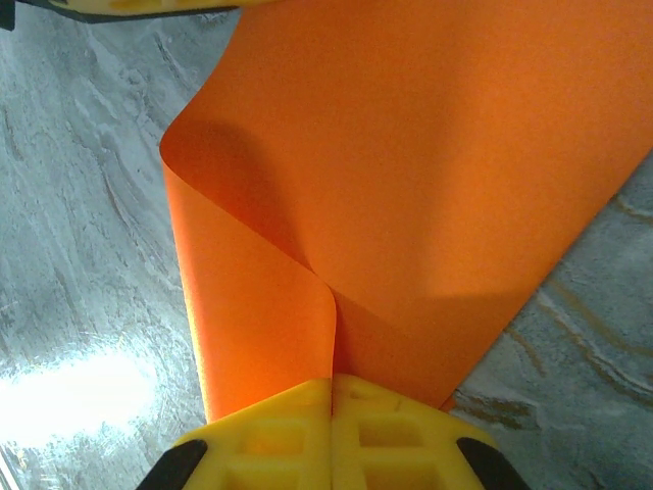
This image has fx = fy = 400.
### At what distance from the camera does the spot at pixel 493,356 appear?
approximately 7.6 cm

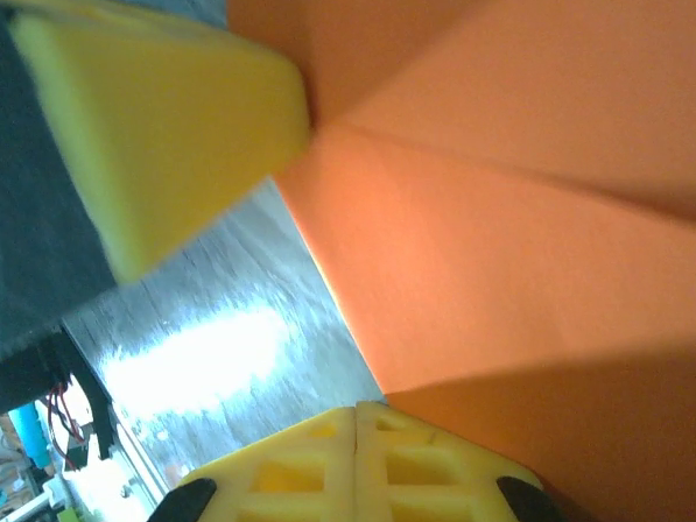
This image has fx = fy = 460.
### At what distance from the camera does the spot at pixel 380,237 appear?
approximately 7.7 cm

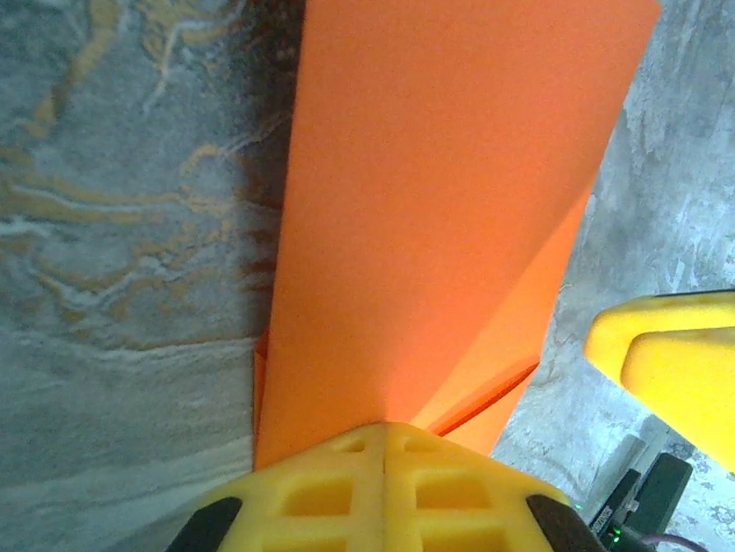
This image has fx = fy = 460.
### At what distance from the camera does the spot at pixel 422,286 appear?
approximately 8.1 cm

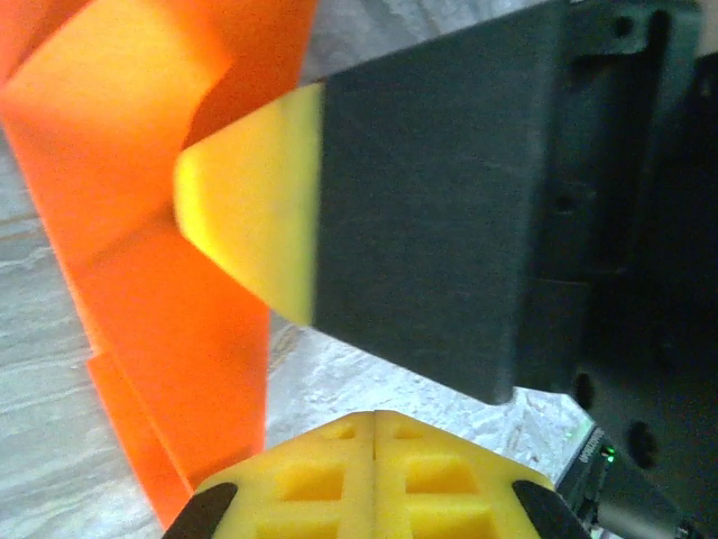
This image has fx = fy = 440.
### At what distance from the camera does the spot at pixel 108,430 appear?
approximately 8.5 cm

